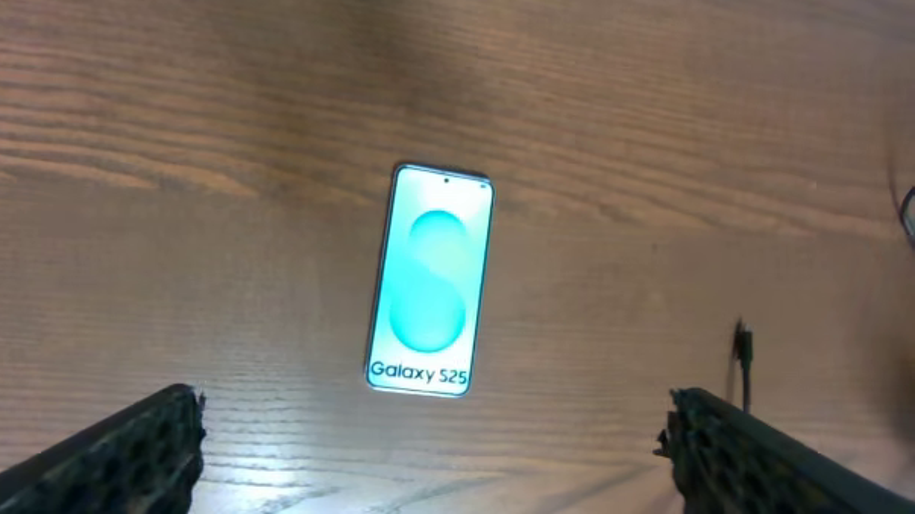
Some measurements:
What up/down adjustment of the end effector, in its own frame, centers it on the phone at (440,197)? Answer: 1.9 in down
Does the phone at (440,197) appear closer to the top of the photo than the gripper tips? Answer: yes
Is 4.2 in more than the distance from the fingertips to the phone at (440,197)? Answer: no
